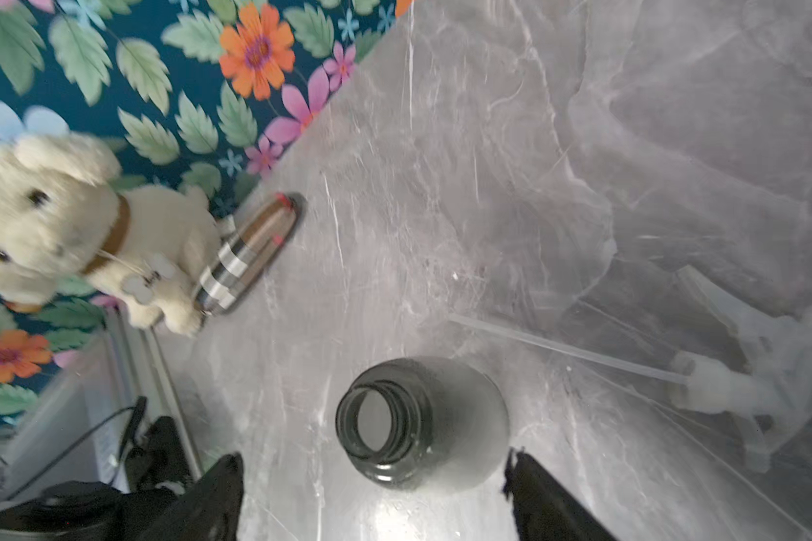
Operator: If I put my fingers on the left side of the white plush dog @ (32, 221), from the camera's view, are they between the white plush dog @ (32, 221) and the bottle @ (420, 420)? Format: JSON
Robot: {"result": "no"}
Operator: Starting at the camera, which would the arm touch after the longer straight move, the bottle @ (420, 420) or the white plush dog @ (32, 221)? Format: JSON
Robot: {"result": "the white plush dog"}
Operator: To get the bottle @ (420, 420) sliding away from the white plush dog @ (32, 221), which side of it do I hit, left or right, camera view? Format: JSON
Robot: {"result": "left"}
Operator: Moving the bottle @ (420, 420) and the white plush dog @ (32, 221) only sideways so that one eclipses the other as seen from the camera, which gets eclipsed, the white plush dog @ (32, 221) or the bottle @ (420, 420)? Format: JSON
Robot: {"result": "the white plush dog"}
